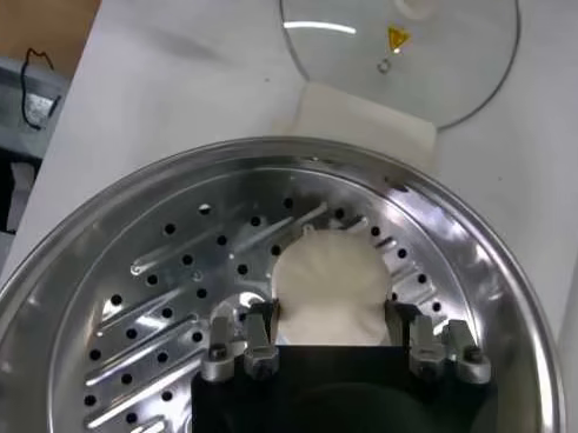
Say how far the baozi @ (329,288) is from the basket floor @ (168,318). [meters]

0.105 m.

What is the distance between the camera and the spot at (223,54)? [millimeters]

416 mm.

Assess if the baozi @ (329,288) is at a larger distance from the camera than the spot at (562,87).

No.

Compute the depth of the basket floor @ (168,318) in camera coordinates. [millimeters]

251 mm.

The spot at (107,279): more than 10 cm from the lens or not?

Yes.

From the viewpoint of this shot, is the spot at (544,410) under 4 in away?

No.

